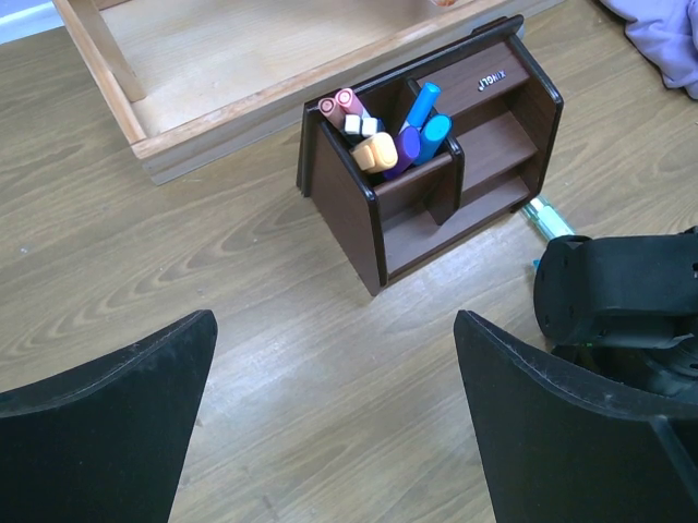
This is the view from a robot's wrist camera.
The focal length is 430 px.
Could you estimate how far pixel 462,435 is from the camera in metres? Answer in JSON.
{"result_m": 0.383}
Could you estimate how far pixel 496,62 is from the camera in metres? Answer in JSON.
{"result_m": 0.342}
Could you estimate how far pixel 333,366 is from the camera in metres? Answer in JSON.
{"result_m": 0.388}
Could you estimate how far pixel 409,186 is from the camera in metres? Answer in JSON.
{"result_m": 0.319}
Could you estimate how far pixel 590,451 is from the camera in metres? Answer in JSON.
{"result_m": 0.066}
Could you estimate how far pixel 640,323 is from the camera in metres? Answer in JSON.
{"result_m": 0.213}
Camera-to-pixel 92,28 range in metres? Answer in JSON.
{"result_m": 0.349}
